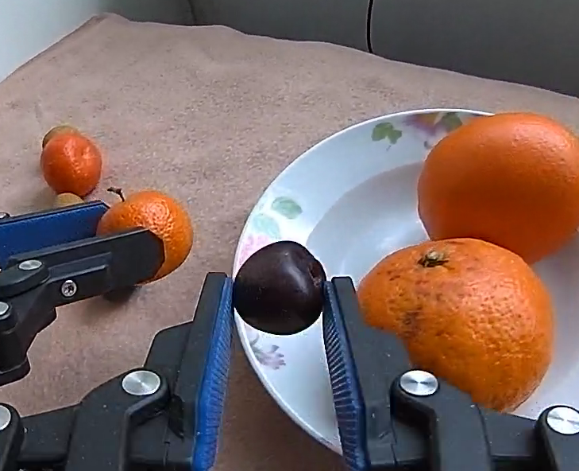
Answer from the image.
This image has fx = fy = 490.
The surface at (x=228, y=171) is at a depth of 28.6 cm.
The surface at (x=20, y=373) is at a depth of 10.4 cm.
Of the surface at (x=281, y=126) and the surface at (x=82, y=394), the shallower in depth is the surface at (x=82, y=394).
